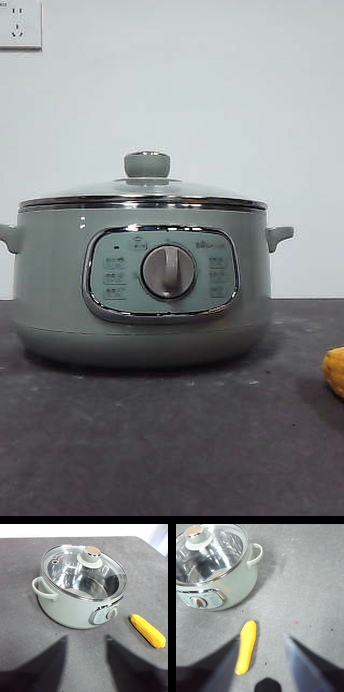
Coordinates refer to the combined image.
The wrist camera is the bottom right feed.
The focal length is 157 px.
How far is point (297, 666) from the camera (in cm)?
8.2
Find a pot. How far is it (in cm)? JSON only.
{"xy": [231, 590], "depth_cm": 39.9}
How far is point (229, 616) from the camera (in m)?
0.46
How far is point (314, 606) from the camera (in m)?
0.44
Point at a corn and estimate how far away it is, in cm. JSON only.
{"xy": [246, 645], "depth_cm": 37.5}
